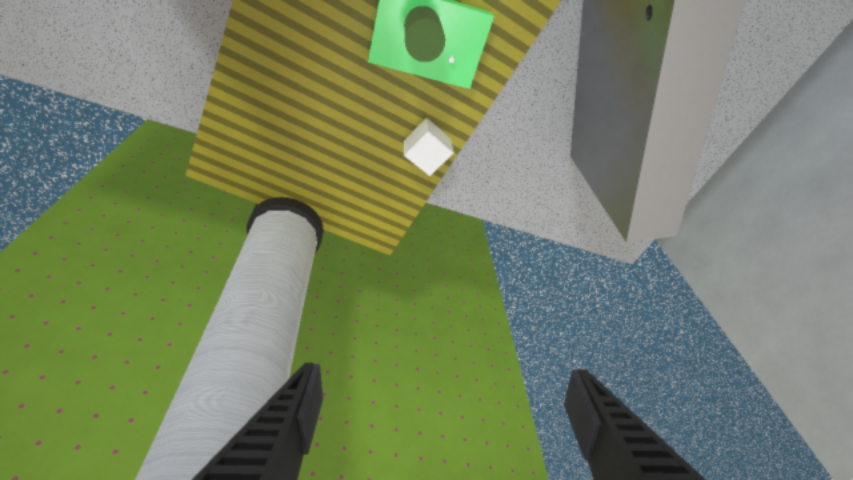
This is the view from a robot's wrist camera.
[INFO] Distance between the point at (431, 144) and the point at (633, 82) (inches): 7.6
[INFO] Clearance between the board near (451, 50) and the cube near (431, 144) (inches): 1.8
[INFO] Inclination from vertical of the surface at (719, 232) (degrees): 0
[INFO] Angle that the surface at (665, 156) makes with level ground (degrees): 0
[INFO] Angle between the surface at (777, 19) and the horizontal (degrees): 0
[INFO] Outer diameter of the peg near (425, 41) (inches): 1.3
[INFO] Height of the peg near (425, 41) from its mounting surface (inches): 2.0
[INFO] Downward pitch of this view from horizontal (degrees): 51
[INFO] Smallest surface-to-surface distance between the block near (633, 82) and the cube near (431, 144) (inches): 5.4
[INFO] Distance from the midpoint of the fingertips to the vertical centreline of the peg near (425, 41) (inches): 1.0
